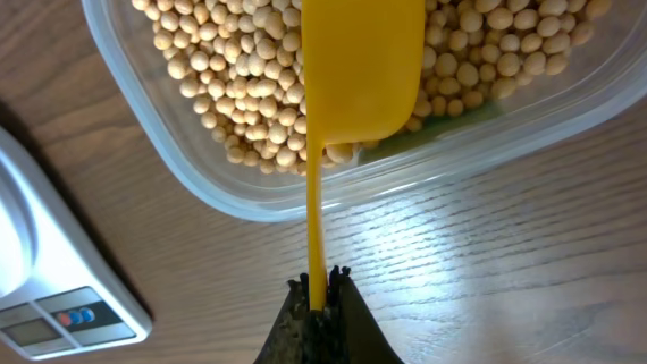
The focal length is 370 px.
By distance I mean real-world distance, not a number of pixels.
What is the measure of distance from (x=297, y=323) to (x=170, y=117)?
3.62 inches

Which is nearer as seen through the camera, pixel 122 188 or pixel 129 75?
pixel 129 75

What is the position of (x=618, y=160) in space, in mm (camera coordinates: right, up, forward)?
(130, 10, 165)

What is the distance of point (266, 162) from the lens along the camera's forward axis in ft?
0.462

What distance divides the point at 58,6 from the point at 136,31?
0.389 ft

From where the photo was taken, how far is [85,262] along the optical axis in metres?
0.244

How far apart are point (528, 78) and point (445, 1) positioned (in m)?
0.035

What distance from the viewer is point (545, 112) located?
10.0 cm

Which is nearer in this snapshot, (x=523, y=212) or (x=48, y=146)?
(x=523, y=212)

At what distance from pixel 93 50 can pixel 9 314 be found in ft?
0.781

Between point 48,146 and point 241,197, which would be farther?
point 48,146

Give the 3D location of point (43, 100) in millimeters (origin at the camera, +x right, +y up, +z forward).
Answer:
(-175, 51, 222)

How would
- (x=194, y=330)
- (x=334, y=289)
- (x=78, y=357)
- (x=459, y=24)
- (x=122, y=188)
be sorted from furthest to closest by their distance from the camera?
(x=78, y=357)
(x=194, y=330)
(x=122, y=188)
(x=459, y=24)
(x=334, y=289)

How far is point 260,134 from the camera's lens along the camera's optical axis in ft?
0.456

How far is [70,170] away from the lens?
240 millimetres

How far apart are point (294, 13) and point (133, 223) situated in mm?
193

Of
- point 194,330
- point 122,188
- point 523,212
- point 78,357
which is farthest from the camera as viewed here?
point 78,357

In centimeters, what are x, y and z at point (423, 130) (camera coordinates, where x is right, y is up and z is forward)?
(3.3, 1.7, 12.3)

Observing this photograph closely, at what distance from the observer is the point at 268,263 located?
234mm

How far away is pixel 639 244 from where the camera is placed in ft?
0.584

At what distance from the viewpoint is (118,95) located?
20.9 centimetres

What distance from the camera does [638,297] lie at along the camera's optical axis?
18.9cm

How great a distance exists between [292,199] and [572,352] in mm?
194
